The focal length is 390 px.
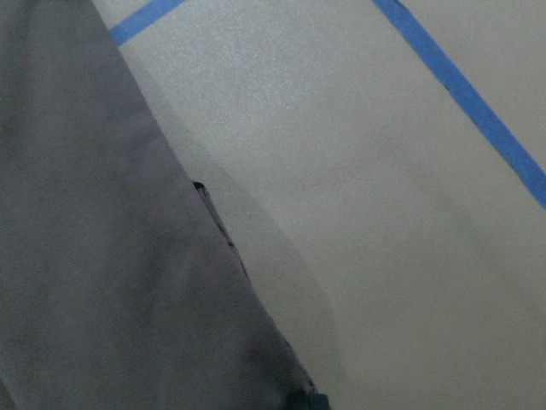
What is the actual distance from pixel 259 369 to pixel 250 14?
0.156 m

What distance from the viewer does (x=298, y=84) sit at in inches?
7.01

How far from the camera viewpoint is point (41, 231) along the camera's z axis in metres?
0.172

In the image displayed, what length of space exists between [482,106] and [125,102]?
0.156 metres

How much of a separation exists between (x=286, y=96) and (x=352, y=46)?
1.50 inches

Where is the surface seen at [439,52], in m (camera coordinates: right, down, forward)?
(0.074, -0.067, 0.175)

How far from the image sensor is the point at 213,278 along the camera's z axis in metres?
0.157

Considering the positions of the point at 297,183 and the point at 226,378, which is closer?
the point at 226,378

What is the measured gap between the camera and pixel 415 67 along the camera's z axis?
17.5cm

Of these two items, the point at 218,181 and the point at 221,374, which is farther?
the point at 218,181

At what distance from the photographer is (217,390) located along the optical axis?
15.1cm

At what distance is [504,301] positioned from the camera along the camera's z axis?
15.9 cm

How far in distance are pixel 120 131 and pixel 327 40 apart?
0.332 ft

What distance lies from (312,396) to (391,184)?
0.091 metres

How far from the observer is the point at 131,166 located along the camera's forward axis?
0.169m

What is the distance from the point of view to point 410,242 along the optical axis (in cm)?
16.5

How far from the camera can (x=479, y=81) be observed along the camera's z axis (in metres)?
0.172

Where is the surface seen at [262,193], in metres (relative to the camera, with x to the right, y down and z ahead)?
(-0.005, -0.004, 0.172)

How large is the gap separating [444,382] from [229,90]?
0.501 feet

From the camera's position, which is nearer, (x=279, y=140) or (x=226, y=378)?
(x=226, y=378)

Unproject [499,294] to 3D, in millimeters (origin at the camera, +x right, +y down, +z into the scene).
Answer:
(91, 37, 159)
